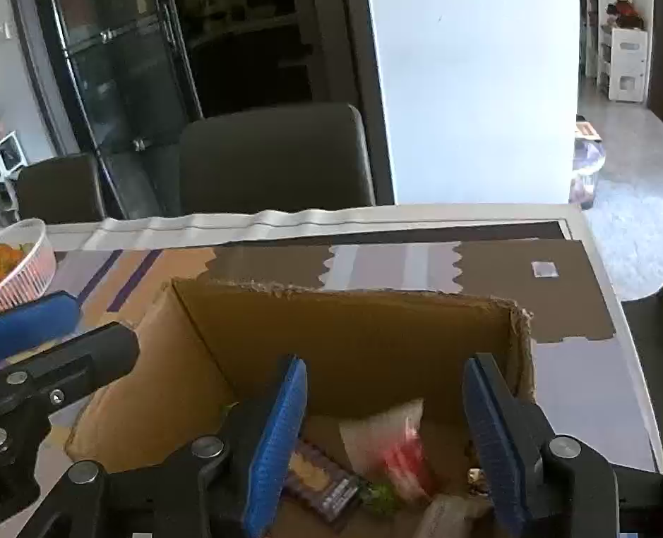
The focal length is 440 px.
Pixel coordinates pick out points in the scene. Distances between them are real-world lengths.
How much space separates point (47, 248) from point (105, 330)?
655 millimetres

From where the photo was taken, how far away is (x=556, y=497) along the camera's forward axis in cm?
6.4

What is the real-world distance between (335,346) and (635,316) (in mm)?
617

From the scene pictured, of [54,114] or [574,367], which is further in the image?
[54,114]

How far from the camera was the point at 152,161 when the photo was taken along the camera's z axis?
1.788m

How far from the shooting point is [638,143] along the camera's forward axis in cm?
209.6

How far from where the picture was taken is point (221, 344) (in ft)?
1.049

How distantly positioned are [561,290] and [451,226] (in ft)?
0.568

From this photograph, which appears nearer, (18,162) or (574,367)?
(574,367)

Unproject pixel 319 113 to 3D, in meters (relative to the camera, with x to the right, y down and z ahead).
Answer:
(-0.024, -0.255, 0.685)

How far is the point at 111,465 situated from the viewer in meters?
0.220

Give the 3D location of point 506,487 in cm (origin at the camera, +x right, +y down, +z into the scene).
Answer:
(3.3, 4.4, 7.4)

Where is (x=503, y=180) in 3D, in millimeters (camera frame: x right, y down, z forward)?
(548, -285, 1301)

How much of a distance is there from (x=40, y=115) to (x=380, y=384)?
207.6 centimetres

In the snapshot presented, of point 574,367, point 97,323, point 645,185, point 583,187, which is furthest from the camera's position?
point 645,185

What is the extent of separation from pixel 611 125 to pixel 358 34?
2152 mm

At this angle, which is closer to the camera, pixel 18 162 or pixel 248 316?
pixel 248 316

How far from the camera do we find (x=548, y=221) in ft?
1.654

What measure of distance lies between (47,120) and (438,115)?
1709 mm

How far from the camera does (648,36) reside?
219.8 cm

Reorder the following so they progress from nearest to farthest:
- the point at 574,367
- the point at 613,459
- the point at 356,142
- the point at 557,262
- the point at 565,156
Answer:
the point at 613,459
the point at 574,367
the point at 557,262
the point at 356,142
the point at 565,156

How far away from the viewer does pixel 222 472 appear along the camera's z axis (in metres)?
0.079

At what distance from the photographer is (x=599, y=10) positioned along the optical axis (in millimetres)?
2510
